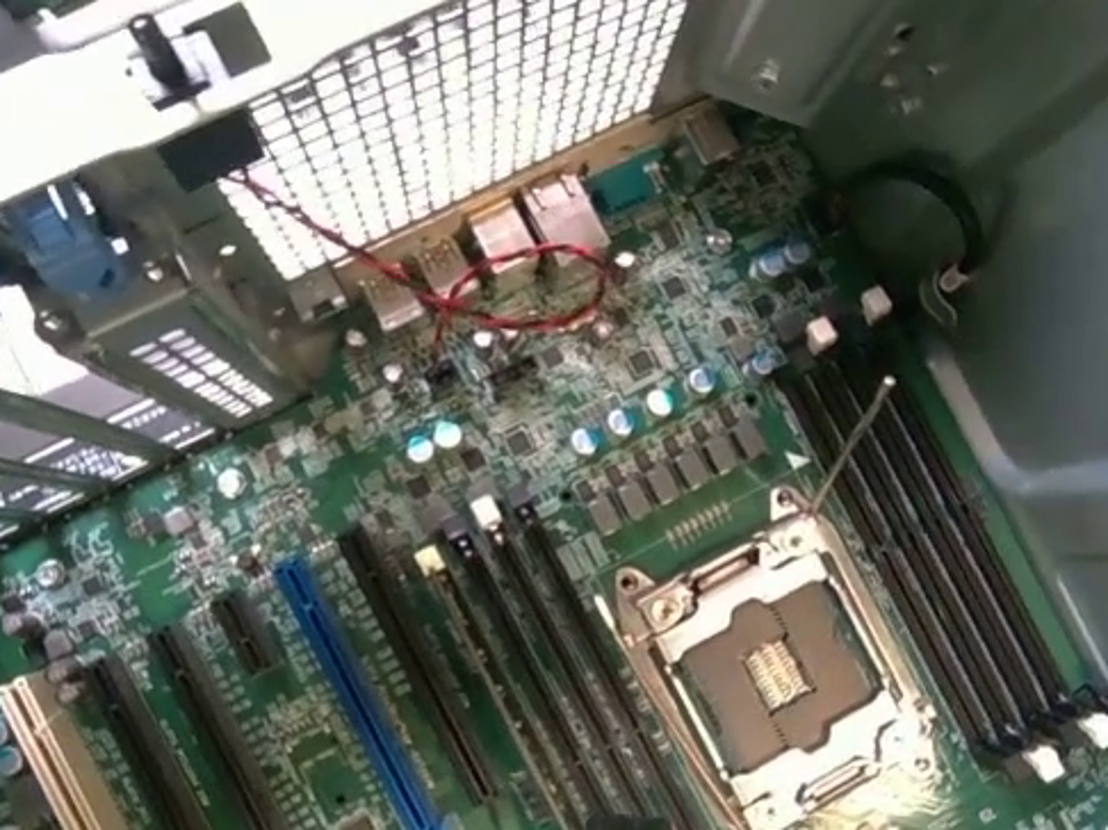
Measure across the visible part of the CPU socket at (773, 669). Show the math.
Real span ≈ 8.3 cm
Edge pixels: (712, 559), (843, 794)
Apparent span = √((843 - 712)² + (794 - 559)²) = 269 px
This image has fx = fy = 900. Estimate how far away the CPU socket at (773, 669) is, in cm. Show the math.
Depth = focal length × real span / apparent span = 900 × 8.3 / 269 = 27.8 cm
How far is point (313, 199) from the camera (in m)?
0.202
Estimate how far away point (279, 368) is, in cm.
24.2
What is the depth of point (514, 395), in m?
0.279
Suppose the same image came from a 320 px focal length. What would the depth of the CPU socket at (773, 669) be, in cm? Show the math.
Depth = focal length × real span / apparent span = 320 × 8.3 / 269 = 9.9 cm
